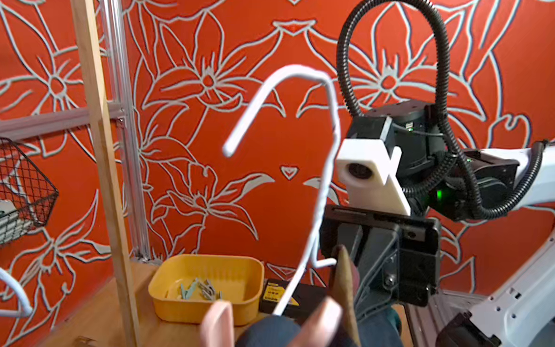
Question: Estimate the distance between the camera and point column 417, row 291. No need to be exact. Don't use digits.
Answer: Two hundred seventy millimetres.

Question: Estimate the distance between the camera and point column 109, row 177. No need to be exact. Don't use digits.
Answer: Four hundred twenty-three millimetres.

Question: Estimate the distance between the camera and point column 117, row 144. No need to be exact. Don't use digits.
Answer: Eight hundred five millimetres.

